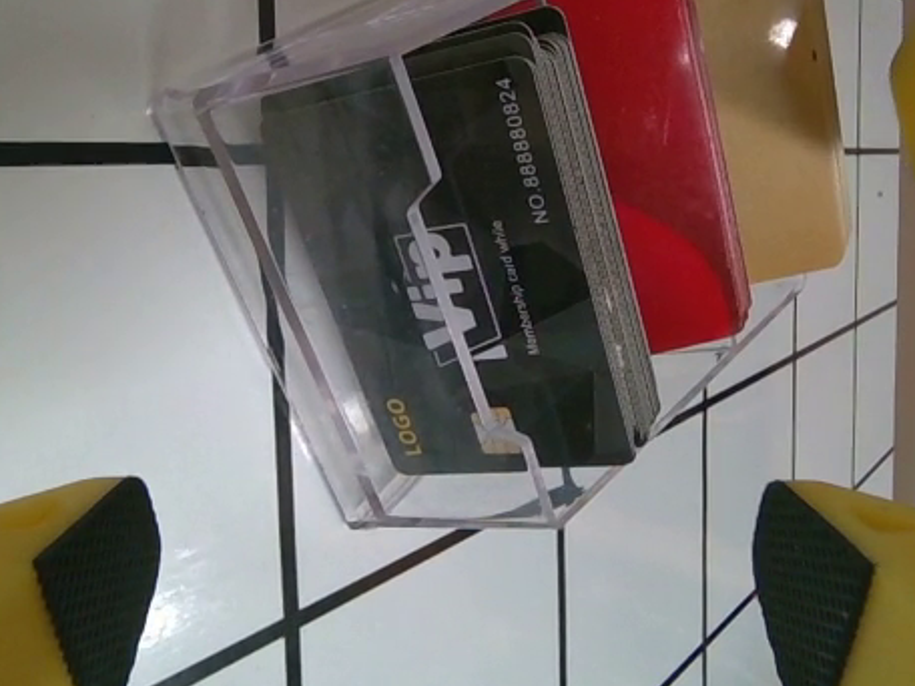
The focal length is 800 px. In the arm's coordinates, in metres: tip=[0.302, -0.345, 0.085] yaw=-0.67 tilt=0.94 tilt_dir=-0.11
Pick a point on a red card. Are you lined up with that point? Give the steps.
Red card: at (629, 11)
Going straight down, the gripper lands at: (141, 411)
Offset right in the image ~ 0.067 m
Offset up in the image ~ 0.075 m
Image right, in the arm's axes = (cos(yaw), sin(yaw)) = (cos(-0.67), sin(-0.67)) = (0.784, -0.621)
Image up, in the arm's axes = (-sin(yaw), cos(yaw)) = (0.621, 0.784)
Move = offset right * image right + offset up * image up = 0.067 * (0.784, -0.621) + 0.075 * (0.621, 0.784) = (0.099, 0.017) m
New position = tip + move = (0.302, -0.345) + (0.099, 0.017) = (0.401, -0.328) m
Distance to move = sqrt(0.099**2 + 0.017**2) = 0.100 m
Lined up (within 0.02 m)? 0.100 >= 0.02, so no
